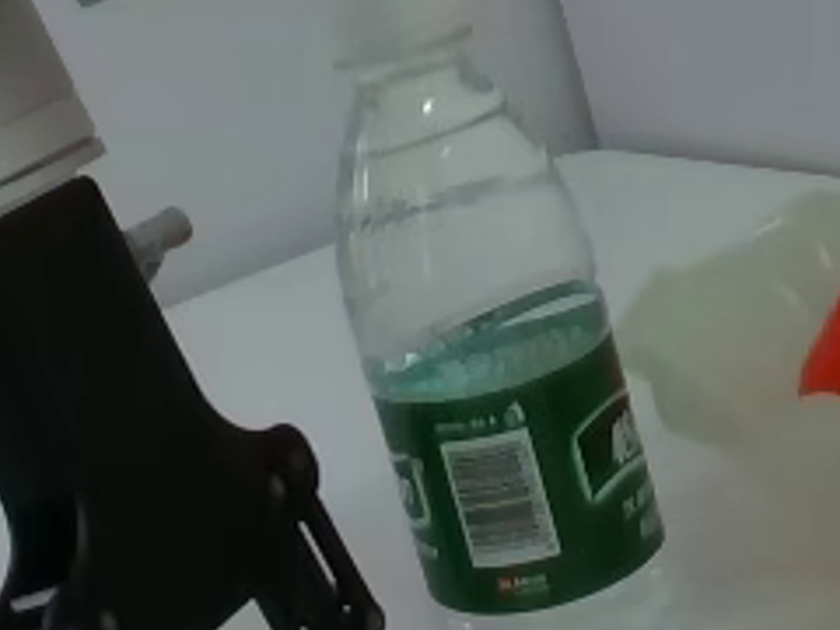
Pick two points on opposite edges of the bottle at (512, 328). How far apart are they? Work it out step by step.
True size: about 5.7 cm
Edges: (367, 367), (603, 304)
Size in the image = sqrt((603 - 367)^2 + (367 - 304)^2) = 244 px
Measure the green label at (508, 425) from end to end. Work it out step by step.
True size: about 6.8 cm
Edges: (479, 320), (559, 603)
Size in the image = sqrt((559 - 479)^2 + (603 - 320)^2) = 294 px
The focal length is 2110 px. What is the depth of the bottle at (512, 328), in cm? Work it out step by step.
Distance from the camera = focal length * true size / size in the image = 2110 * 5.7 / 244 = 49.3 cm
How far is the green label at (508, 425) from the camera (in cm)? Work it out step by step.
Distance from the camera = focal length * true size / size in the image = 2110 * 6.8 / 294 = 48.8 cm
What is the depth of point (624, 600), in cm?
49.1
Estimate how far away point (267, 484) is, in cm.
43.5
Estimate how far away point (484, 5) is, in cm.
105.3
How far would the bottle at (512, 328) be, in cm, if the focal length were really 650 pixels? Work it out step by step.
Distance from the camera = focal length * true size / size in the image = 650 * 5.7 / 244 = 15.2 cm
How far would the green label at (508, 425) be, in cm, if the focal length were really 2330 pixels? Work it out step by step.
Distance from the camera = focal length * true size / size in the image = 2330 * 6.8 / 294 = 53.9 cm
